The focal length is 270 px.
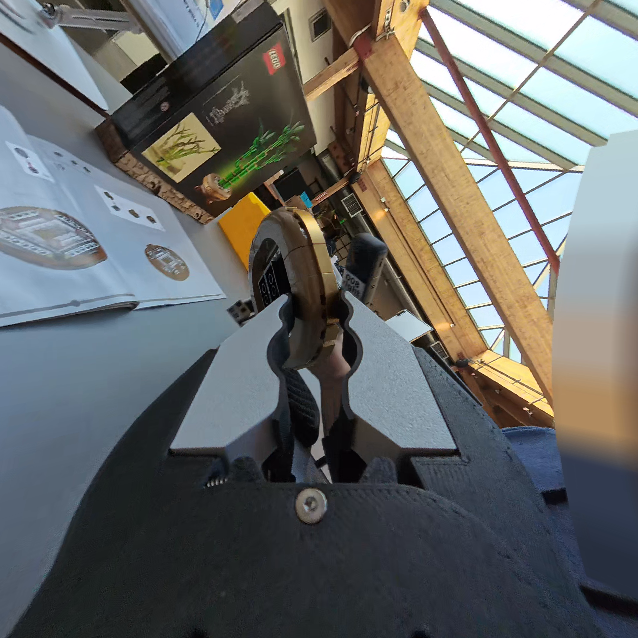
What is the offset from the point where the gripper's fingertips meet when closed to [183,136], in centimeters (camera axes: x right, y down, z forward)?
(-17.8, -22.6, 20.0)

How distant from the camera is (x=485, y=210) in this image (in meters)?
4.157

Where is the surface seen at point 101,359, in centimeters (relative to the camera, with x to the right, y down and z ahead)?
(-15.3, 2.8, 18.8)

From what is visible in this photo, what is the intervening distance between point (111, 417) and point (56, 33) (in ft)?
1.856

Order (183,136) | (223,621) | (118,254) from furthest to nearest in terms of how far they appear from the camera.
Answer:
(183,136) → (118,254) → (223,621)

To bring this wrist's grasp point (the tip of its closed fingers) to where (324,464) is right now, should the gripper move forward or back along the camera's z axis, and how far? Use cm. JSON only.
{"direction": "forward", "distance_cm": 30.5}

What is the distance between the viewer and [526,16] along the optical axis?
11.956ft

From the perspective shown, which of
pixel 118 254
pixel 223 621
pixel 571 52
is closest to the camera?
pixel 223 621

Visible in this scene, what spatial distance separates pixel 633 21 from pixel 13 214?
590.4cm

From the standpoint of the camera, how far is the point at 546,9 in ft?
11.331

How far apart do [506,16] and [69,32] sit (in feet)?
17.478

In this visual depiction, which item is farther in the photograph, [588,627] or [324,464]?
[324,464]

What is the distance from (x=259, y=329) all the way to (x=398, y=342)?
0.053m

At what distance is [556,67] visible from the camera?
153.83 inches

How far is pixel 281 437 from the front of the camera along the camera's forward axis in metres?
0.077

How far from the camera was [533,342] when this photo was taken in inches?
169.14

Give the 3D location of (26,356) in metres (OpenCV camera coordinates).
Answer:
(-0.164, 0.021, 0.149)

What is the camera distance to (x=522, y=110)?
15.427 ft

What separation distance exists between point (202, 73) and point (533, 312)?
530.1 cm

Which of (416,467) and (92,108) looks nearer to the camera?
(416,467)

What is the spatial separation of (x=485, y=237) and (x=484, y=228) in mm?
140

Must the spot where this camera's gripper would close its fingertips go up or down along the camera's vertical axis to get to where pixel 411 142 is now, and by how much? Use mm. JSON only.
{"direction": "up", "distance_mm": 2710}

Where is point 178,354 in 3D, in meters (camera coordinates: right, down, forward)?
(-0.138, 0.035, 0.262)

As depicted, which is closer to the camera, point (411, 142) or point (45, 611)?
point (45, 611)

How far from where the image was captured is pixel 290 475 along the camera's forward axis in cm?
32.2

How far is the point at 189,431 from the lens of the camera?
0.222ft

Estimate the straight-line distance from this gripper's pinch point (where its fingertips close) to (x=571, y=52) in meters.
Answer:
6.173
